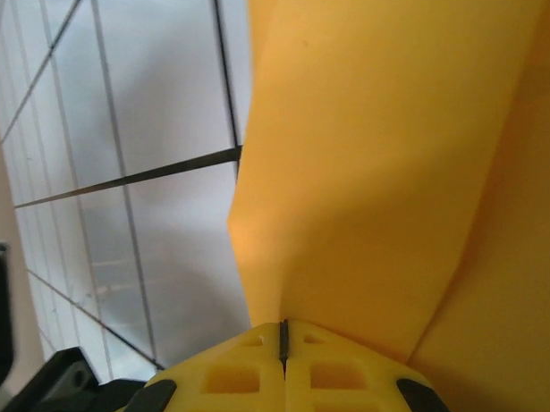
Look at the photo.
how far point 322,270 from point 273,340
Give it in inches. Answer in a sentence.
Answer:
The distance from point 322,270 to point 273,340 is 0.8 in.
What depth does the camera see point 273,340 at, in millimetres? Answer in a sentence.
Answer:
Seen from the camera, point 273,340 lies at a depth of 77 mm.
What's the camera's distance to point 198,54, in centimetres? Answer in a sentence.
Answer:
The camera is separated from point 198,54 by 11.5 cm.
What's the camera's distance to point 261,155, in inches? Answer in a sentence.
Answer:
The camera is separated from point 261,155 by 3.7 in.
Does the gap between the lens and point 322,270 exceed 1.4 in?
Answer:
Yes.
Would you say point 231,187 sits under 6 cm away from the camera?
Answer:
No.
